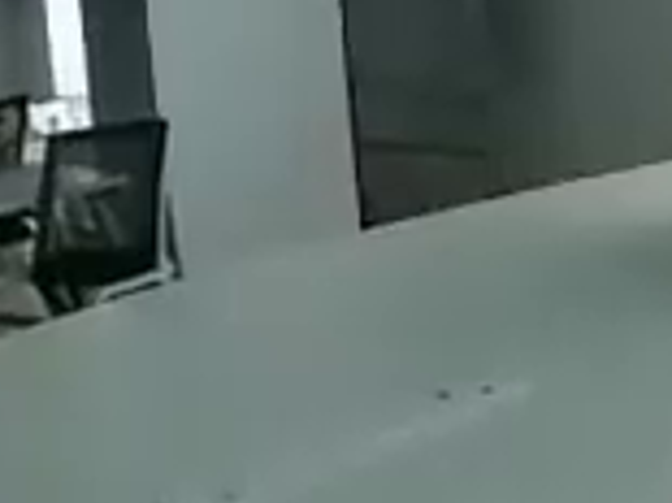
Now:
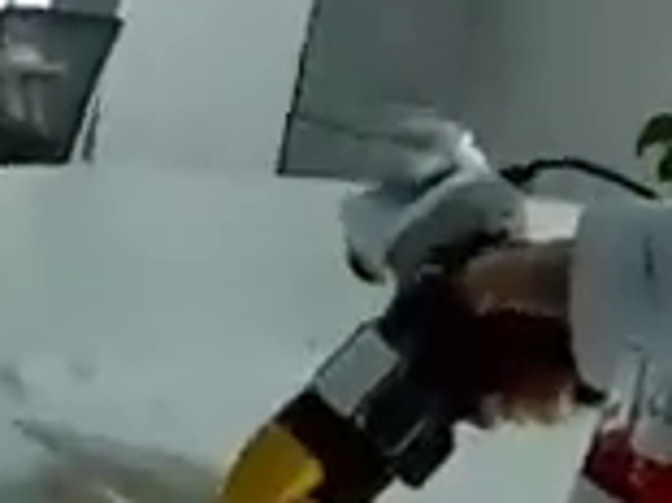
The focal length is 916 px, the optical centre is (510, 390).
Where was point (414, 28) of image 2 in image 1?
[445, 39]
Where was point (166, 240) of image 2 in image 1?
[271, 334]
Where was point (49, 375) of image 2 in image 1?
out of view
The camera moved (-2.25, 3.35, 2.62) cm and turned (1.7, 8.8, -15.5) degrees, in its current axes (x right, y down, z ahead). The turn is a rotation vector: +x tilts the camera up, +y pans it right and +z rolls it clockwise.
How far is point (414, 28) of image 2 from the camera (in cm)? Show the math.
Same point in image 1: (445, 39)
Lens distortion: too large to triangulate
Depth ~ 336.9 cm
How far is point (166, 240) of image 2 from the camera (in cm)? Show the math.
Same point in image 1: (271, 334)
Lens distortion: too large to triangulate
Depth ~ 81.4 cm
